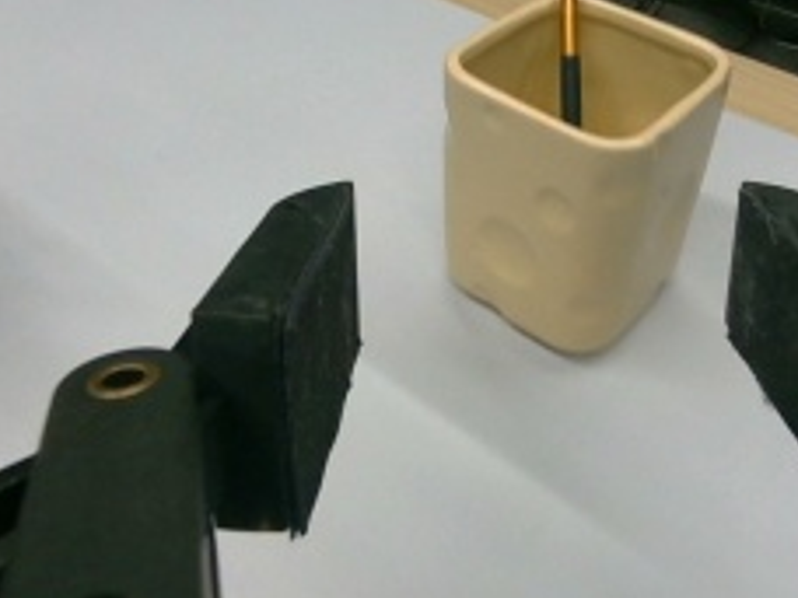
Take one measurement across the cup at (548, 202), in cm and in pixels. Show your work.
Actual span ~ 12.9 cm
Edges: (511, 322), (610, 5)
Apparent span = sqrt((610 - 511)**2 + (322 - 5)**2) = 332 px
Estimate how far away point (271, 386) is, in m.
0.07
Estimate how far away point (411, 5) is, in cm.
51.8
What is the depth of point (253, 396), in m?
0.07
